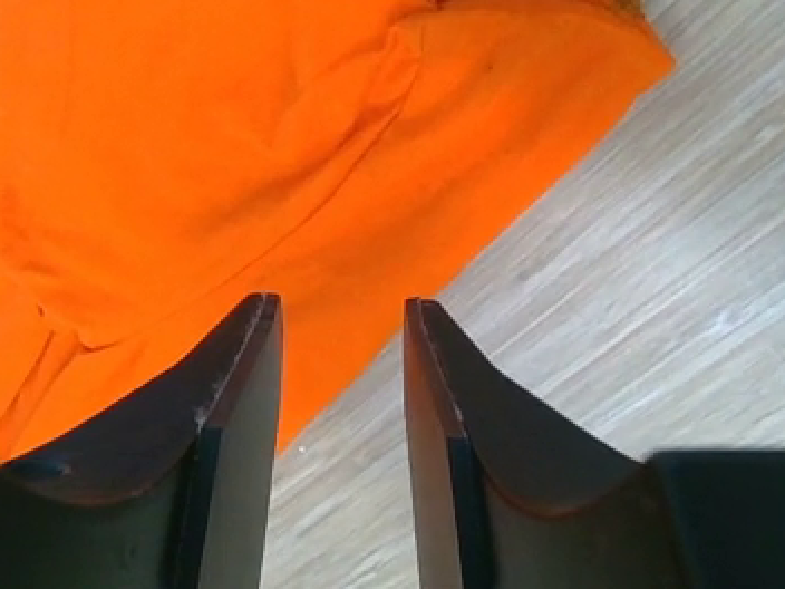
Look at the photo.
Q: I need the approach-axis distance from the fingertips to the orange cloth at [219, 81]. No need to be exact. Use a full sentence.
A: Counting only the direction the gripper points, the orange cloth is ahead of the jaw tips by 14 centimetres.
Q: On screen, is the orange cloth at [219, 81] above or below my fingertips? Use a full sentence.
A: The orange cloth at [219, 81] appears above the fingertips in the image.
